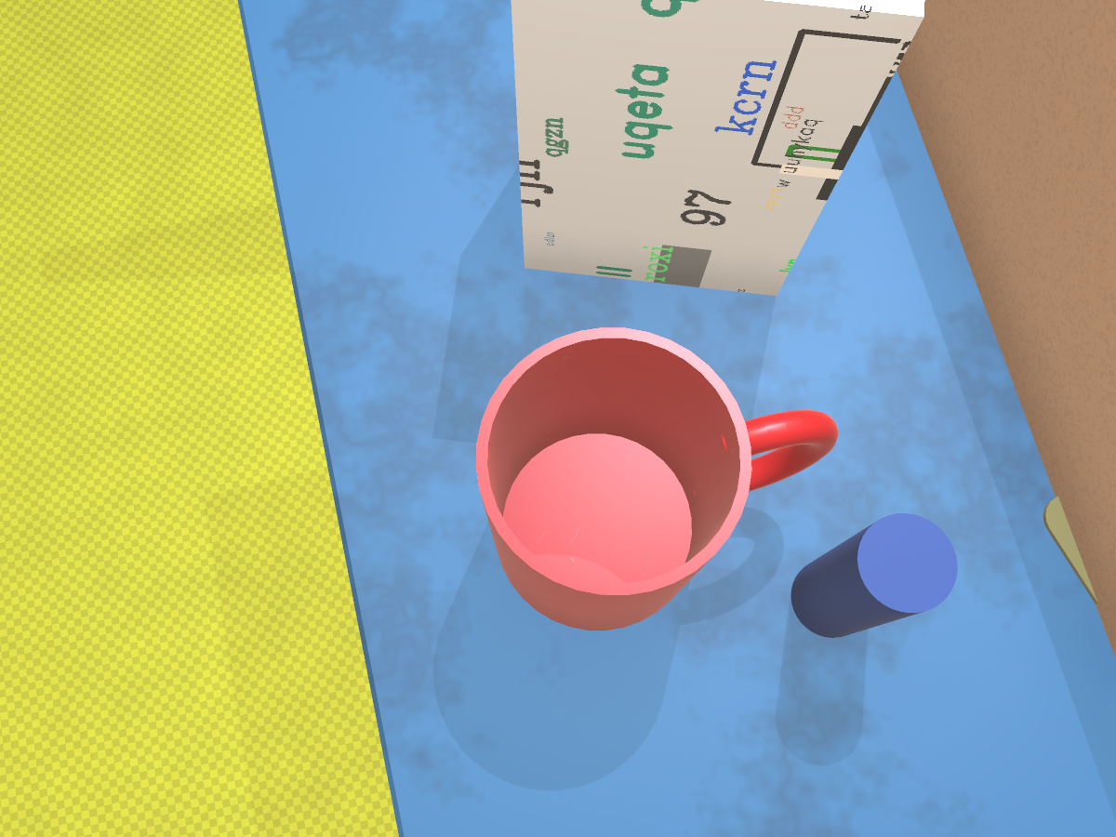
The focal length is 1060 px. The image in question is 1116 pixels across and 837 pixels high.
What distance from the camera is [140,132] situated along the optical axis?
4.408ft

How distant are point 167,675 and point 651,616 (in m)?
0.937

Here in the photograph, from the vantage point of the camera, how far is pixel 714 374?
28.6cm

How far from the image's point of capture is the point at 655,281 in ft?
1.317

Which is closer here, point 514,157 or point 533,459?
point 533,459

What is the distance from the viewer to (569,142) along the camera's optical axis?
0.314m

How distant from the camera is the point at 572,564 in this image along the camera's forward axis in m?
0.369

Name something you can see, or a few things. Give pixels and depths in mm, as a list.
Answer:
- mug (623, 471): 379 mm

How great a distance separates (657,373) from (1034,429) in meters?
0.165

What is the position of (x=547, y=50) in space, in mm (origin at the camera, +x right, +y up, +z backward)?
(-3, 94, -272)

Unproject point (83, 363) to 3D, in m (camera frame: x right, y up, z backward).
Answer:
(-0.562, 0.065, -1.257)

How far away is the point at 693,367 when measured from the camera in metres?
0.287

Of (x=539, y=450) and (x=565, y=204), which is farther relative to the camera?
(x=539, y=450)

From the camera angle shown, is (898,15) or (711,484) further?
(711,484)

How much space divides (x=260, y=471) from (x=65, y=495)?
222mm

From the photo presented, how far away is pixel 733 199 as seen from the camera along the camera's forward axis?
335 mm

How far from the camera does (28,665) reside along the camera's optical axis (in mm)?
1160

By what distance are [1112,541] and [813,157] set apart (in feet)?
0.546
